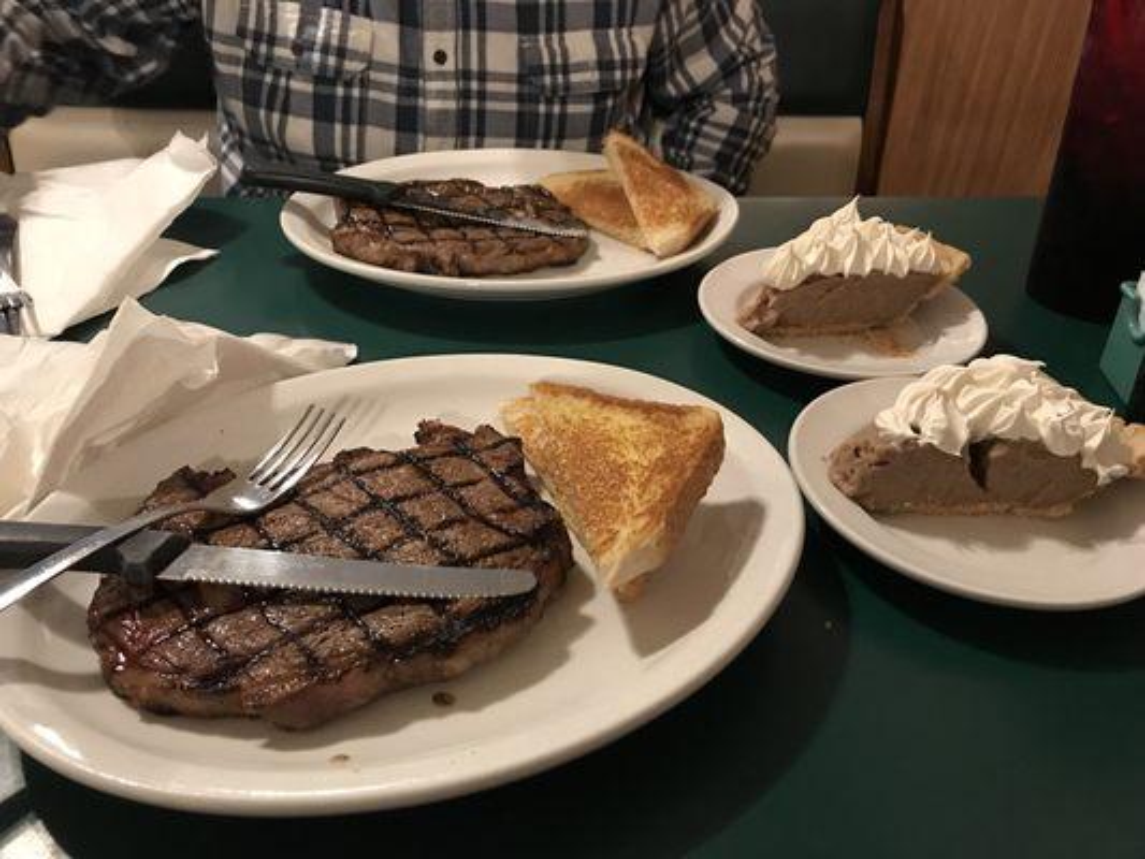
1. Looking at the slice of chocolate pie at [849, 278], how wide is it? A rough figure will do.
7 centimeters
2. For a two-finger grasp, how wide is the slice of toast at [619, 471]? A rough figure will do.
10 centimeters
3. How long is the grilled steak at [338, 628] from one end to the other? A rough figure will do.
19 centimeters
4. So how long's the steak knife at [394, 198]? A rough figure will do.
21 centimeters
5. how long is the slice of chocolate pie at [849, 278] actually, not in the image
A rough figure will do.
13 centimeters
